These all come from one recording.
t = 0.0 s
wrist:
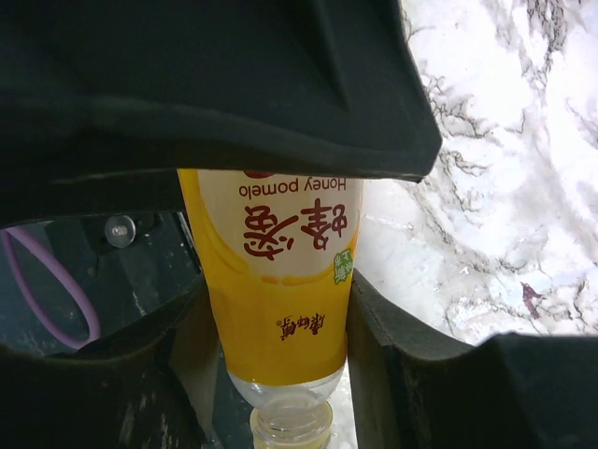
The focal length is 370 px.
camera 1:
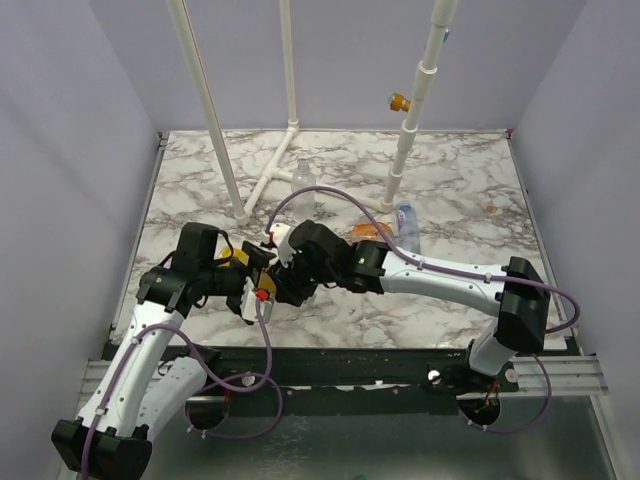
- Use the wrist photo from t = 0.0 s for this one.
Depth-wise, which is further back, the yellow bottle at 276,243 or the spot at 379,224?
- the spot at 379,224
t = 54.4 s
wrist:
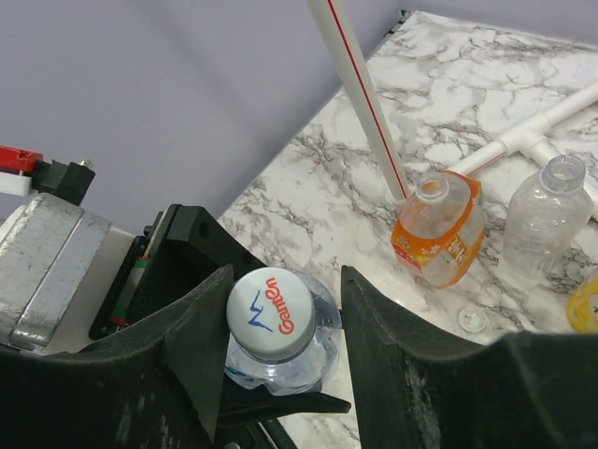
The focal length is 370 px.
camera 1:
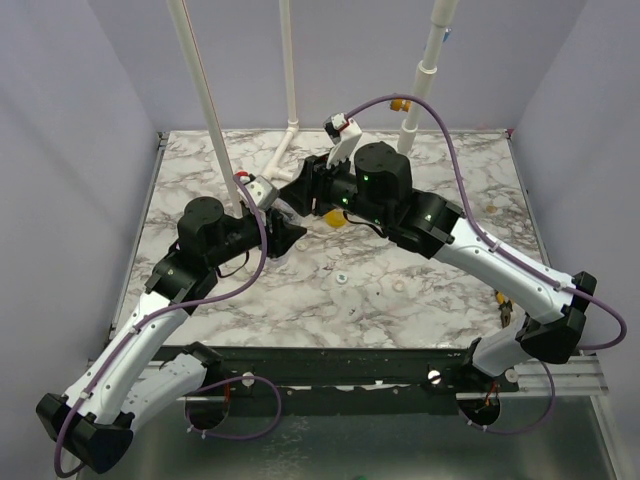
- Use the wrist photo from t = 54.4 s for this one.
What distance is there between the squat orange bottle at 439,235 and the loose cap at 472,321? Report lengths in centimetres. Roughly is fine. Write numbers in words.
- sixteen centimetres
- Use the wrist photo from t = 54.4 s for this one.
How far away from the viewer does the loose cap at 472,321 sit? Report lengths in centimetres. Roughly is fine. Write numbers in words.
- forty-five centimetres
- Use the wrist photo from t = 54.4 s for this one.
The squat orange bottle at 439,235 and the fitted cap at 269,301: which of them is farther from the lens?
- the squat orange bottle
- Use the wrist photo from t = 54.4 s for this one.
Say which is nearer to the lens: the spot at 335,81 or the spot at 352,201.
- the spot at 352,201
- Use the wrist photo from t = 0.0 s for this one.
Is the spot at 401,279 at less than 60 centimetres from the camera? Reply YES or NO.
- YES
